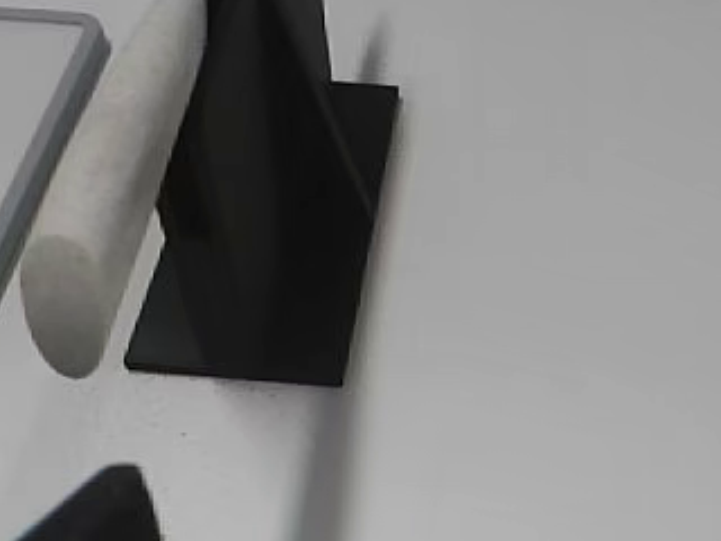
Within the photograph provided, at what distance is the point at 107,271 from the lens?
24.8cm

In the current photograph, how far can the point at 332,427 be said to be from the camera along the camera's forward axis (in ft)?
1.246

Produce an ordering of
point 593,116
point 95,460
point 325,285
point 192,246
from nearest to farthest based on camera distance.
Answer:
point 192,246 → point 95,460 → point 325,285 → point 593,116

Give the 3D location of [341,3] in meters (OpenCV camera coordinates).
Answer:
(-0.008, -0.125, 0.527)

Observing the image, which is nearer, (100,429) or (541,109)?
(100,429)

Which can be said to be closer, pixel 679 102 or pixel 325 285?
pixel 325 285

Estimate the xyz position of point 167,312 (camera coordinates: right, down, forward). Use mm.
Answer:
(-70, 15, 411)

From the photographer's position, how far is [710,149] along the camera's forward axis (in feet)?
1.485

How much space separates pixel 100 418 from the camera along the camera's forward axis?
38.9 cm

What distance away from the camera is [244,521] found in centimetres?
36.0

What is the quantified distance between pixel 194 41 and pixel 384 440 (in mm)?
147

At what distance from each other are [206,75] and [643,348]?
0.182m

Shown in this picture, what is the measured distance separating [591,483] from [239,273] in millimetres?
134

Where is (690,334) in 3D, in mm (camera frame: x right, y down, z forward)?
(120, 23, 394)

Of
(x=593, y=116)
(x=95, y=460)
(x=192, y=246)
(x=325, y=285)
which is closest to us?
(x=192, y=246)

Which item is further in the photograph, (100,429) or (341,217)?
(341,217)

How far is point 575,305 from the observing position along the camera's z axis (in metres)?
0.406

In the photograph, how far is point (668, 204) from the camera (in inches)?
17.13

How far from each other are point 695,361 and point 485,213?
10.3cm

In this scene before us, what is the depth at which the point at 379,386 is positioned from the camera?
1.277ft

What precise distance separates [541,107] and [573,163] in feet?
0.118

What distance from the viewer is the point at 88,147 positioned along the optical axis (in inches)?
10.22

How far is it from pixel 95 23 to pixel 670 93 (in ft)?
0.846
